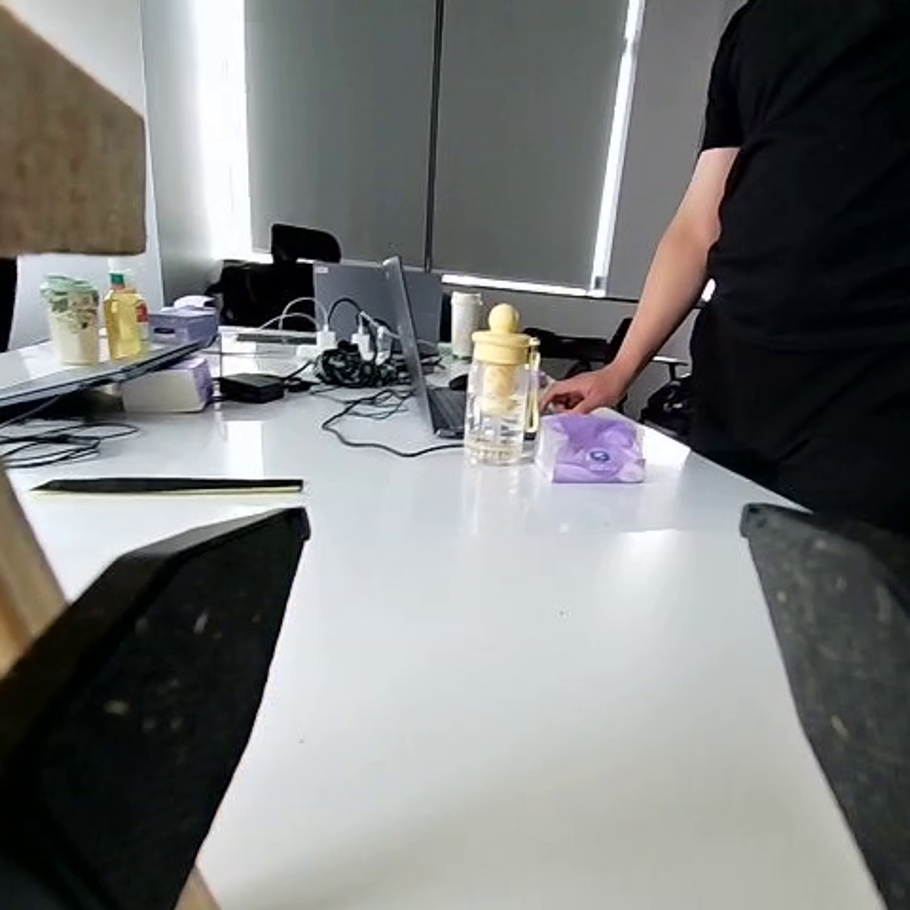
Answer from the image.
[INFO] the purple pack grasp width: 3.2in.
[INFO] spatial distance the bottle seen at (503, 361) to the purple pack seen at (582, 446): 5.4in.
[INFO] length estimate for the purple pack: 4.8in.
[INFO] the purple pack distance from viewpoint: 26.3in.
